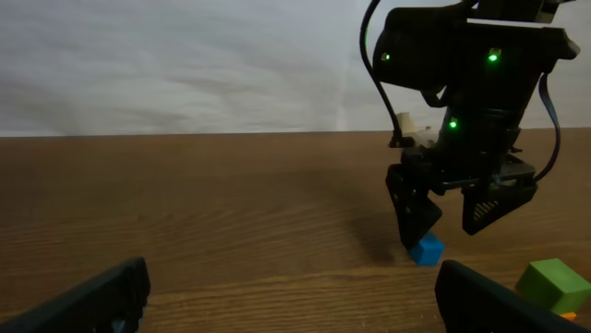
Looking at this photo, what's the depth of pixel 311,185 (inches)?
I'd say 18.8 inches.
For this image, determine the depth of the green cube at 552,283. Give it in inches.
Maybe 8.7 inches.
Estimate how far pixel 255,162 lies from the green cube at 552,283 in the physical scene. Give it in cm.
41.4 centimetres or so.
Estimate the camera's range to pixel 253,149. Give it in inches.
22.7 inches or so.
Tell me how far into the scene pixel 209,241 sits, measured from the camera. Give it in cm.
About 35.5 centimetres.
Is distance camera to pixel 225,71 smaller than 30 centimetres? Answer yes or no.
No
